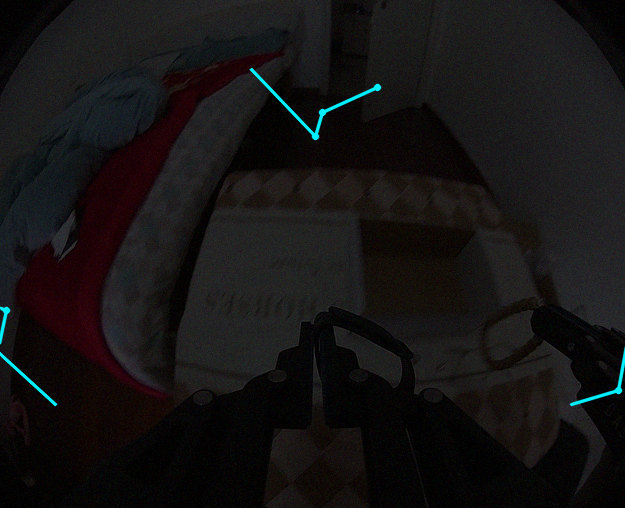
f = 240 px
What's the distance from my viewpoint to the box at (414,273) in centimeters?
approximately 31.1 cm

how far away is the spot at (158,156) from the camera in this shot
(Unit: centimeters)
approximately 39.4 cm

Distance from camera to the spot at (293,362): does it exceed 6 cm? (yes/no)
yes

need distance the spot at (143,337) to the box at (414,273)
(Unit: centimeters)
approximately 40.1 cm

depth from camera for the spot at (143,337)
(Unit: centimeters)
approximately 27.3 cm

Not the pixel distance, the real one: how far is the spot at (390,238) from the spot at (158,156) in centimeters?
approximately 48.4 cm

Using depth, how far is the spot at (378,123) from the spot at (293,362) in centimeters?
approximately 177.4 cm

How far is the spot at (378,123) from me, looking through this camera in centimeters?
approximately 144.5 cm

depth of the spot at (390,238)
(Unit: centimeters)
approximately 29.8 cm

